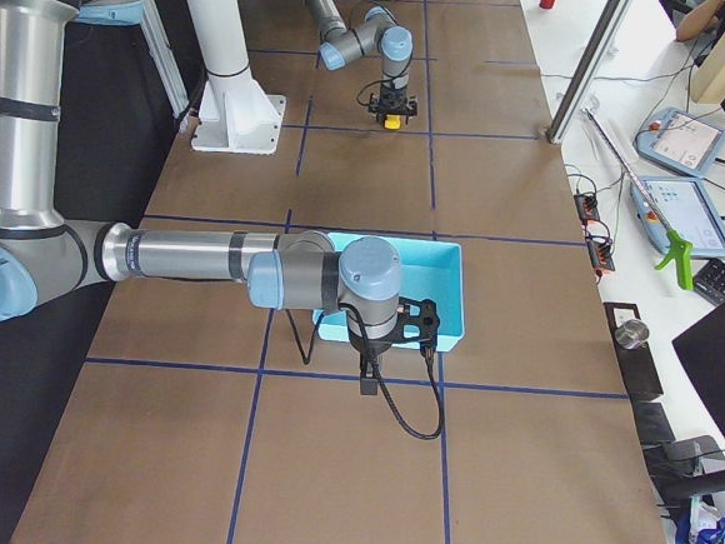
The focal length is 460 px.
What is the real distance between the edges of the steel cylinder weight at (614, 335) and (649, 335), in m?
0.090
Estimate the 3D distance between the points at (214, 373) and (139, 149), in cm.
78.7
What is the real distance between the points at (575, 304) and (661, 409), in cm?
29.0
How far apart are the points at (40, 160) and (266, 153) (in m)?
0.850
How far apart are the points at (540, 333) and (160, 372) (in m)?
0.871
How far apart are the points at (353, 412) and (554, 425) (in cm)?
41.8
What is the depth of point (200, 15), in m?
1.141
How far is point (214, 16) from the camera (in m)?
1.137
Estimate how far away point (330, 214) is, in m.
1.272
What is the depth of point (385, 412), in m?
0.977
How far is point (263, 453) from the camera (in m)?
0.929
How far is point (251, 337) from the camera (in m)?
1.070
